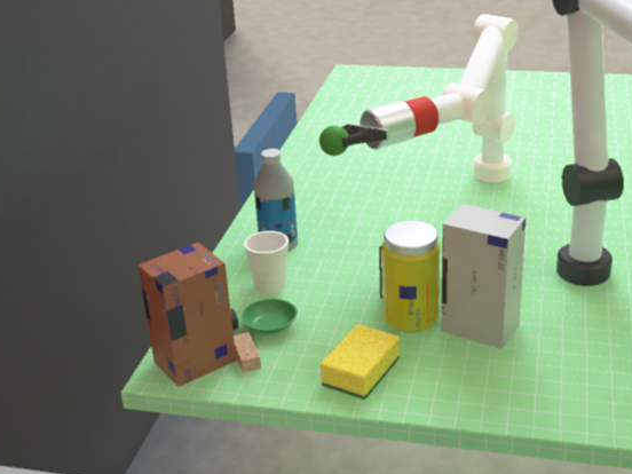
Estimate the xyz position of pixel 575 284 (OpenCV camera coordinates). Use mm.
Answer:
(387, 71, 1402)

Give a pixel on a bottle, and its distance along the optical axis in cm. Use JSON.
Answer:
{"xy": [276, 198], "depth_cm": 148.2}

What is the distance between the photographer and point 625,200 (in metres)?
1.627

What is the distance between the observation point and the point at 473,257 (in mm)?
1233

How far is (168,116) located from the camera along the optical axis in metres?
2.069

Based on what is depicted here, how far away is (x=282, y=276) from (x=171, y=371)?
25.4 cm

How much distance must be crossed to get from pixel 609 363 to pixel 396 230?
1.086 ft

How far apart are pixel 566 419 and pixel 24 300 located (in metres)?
0.883

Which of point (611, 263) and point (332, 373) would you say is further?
point (611, 263)

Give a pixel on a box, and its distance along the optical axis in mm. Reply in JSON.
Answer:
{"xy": [188, 313], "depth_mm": 1204}

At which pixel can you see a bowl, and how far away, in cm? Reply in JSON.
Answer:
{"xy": [269, 315], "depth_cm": 137.0}

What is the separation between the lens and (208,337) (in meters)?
1.239

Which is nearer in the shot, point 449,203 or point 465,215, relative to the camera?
point 465,215

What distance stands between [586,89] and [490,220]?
0.243 meters

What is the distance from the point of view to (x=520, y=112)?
6.544ft

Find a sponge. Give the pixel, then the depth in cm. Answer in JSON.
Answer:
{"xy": [360, 362], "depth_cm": 120.7}

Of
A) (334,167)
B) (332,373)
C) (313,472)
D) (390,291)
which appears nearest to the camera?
(332,373)

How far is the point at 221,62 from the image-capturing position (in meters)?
2.370

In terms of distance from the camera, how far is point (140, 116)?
192.5cm

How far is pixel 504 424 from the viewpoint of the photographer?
1.145 metres

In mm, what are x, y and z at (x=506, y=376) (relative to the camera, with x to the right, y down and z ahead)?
(248, 181, 1225)
